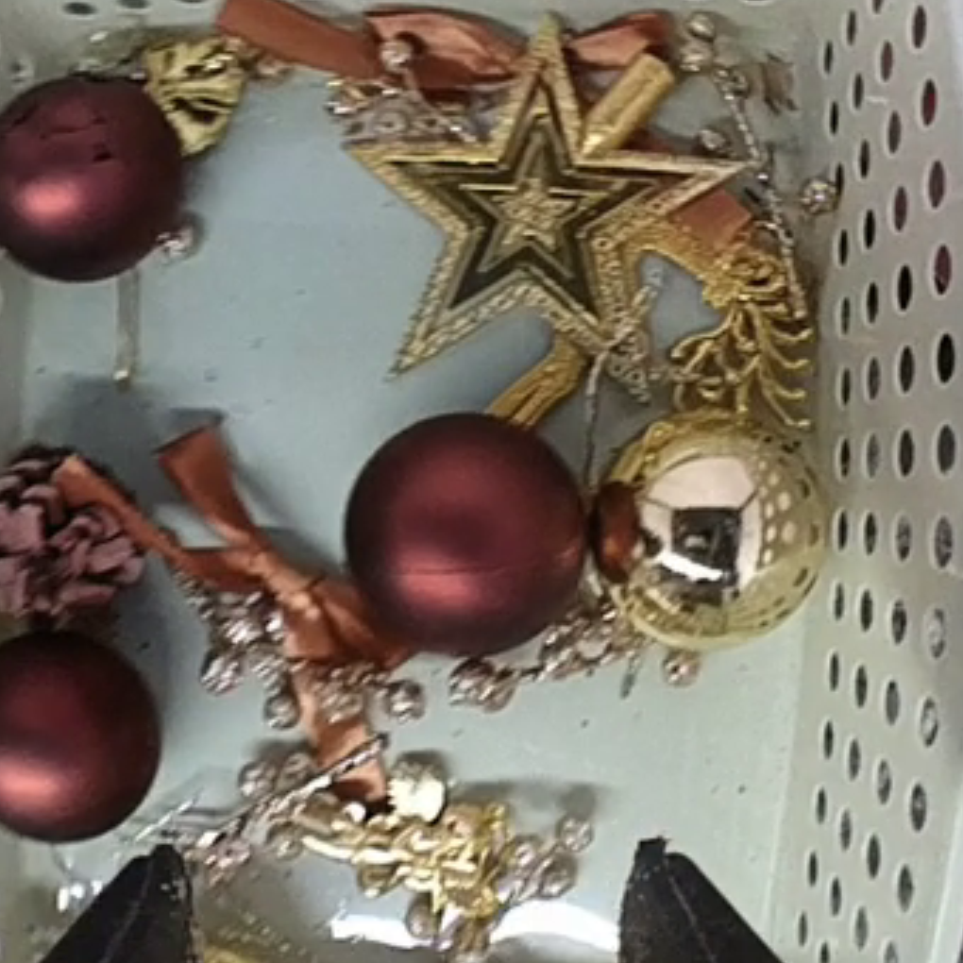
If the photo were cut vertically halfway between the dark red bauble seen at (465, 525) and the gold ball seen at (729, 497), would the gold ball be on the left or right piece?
right
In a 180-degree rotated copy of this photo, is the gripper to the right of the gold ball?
yes
